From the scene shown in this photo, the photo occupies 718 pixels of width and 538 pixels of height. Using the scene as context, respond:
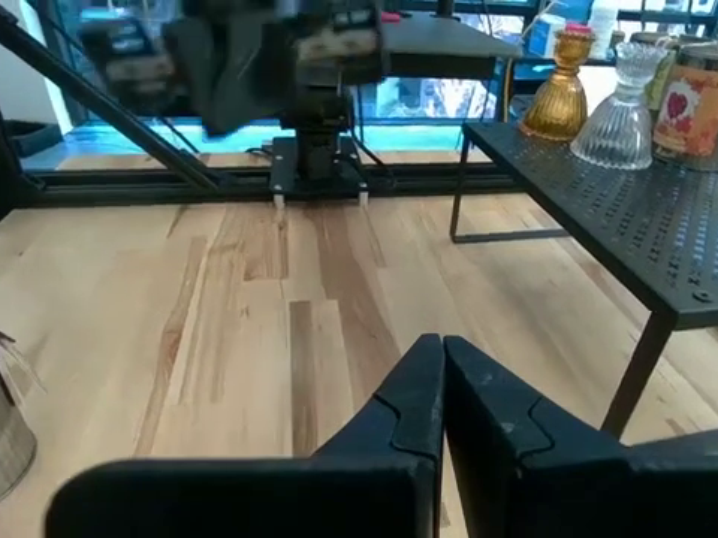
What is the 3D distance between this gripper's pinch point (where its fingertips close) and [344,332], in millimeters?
316

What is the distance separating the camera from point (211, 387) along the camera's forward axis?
36.7 cm

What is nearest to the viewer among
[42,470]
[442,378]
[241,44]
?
[442,378]

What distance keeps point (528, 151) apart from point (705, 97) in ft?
0.467

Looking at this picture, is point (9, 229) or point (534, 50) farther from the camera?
point (534, 50)

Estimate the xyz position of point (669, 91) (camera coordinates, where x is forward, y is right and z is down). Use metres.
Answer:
(0.384, 0.262, -0.150)

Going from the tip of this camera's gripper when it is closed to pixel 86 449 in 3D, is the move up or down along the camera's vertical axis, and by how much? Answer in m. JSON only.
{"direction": "down", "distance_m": 0.096}

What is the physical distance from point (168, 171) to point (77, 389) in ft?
1.224

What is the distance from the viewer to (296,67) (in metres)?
0.301

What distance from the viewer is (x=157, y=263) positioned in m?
0.509

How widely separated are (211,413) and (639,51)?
1.400 feet

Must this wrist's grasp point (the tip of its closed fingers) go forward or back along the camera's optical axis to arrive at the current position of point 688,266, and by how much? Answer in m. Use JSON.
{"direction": "forward", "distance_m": 0.148}

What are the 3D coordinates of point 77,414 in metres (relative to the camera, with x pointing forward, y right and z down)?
(0.347, -0.192, 0.100)

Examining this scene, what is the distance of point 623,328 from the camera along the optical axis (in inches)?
16.75

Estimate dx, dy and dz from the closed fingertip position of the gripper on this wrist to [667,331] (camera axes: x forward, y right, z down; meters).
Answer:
(0.123, 0.136, 0.012)

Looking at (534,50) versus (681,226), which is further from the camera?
(534,50)

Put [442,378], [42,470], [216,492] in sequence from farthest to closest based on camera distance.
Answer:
[42,470] > [442,378] > [216,492]

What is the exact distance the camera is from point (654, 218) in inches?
12.11

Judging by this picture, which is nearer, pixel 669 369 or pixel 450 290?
pixel 669 369

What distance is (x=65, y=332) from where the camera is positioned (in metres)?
0.419

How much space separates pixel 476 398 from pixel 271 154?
725 mm

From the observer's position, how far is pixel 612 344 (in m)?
0.406

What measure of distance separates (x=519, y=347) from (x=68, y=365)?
1.177ft

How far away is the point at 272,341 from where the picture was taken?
1.347 ft

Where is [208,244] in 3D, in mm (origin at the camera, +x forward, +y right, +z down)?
(543, -162, -27)

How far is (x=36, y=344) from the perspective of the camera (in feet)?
1.335

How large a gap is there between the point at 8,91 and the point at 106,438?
3.731 meters
